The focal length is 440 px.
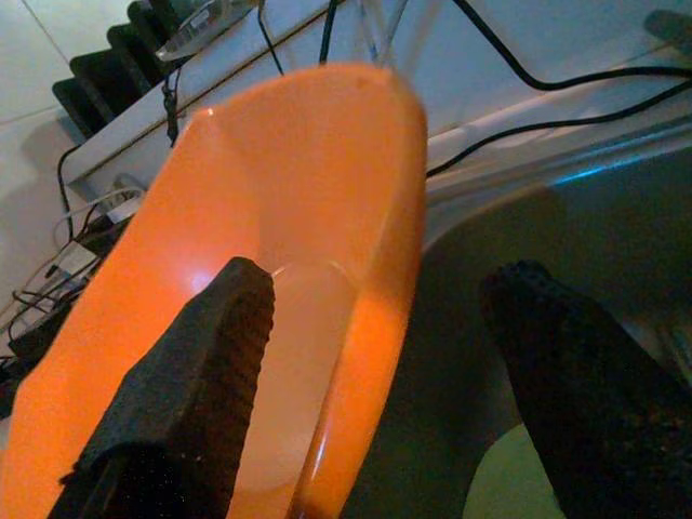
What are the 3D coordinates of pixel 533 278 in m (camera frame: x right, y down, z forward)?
(0.037, 0.005, 0.085)

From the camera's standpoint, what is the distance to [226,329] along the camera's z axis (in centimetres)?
7.2

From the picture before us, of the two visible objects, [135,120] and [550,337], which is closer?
[550,337]

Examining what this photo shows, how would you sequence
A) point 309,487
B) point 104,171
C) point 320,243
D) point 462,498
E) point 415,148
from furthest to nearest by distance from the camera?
1. point 104,171
2. point 462,498
3. point 320,243
4. point 415,148
5. point 309,487

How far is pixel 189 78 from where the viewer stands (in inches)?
20.75

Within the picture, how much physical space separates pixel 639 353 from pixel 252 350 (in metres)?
0.064

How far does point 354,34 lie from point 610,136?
0.252 m

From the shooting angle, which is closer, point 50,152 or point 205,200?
point 205,200

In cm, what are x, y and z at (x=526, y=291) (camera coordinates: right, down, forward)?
(3.5, 0.7, 8.4)

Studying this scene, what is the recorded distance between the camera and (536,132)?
423 millimetres

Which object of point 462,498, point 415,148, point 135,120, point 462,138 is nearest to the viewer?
point 415,148

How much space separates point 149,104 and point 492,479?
588 millimetres

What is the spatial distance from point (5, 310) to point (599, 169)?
855 mm

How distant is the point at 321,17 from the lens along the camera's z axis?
0.422 metres

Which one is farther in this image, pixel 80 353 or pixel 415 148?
pixel 80 353

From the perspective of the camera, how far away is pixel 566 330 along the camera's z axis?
0.232 feet

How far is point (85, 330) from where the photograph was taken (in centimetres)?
21.9

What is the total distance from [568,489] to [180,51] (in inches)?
20.62

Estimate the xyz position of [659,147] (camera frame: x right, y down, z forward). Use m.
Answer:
(0.233, -0.079, 0.319)

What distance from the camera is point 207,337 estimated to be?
0.226ft

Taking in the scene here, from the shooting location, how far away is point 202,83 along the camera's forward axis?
53.0cm

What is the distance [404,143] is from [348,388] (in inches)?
2.99

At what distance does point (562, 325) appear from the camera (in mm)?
72
